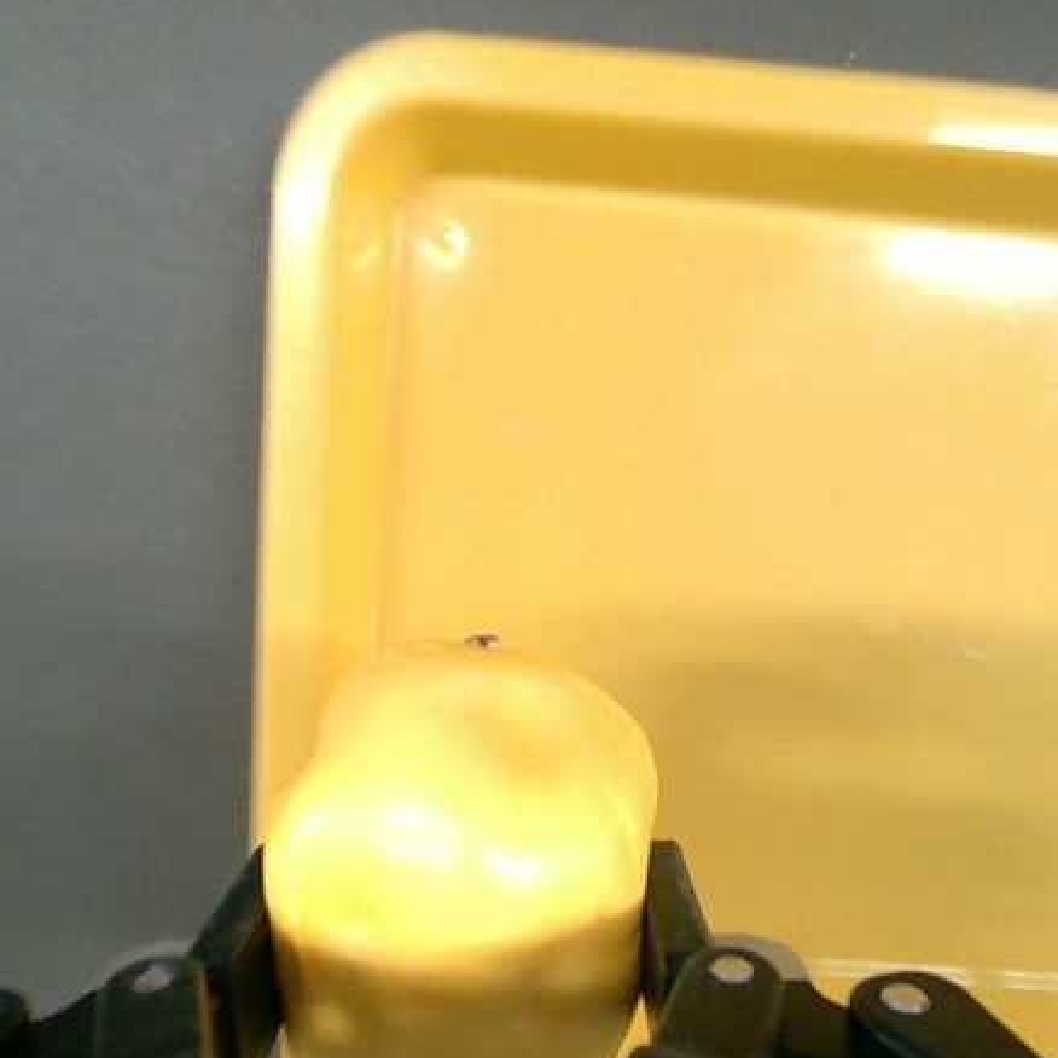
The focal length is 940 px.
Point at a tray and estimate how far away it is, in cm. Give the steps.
Pixel: (829, 409)
Edge pixels: (766, 934), (824, 74)
Size in the image = √((824 - 766)² + (934 - 74)²) = 862 px
Actual size ≈ 22.8 cm
Distance = focal length × actual size / size in the image = 940 × 22.8 / 862 = 24.9 cm
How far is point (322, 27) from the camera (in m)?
0.234
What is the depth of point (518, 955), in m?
0.137
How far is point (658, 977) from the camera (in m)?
0.125
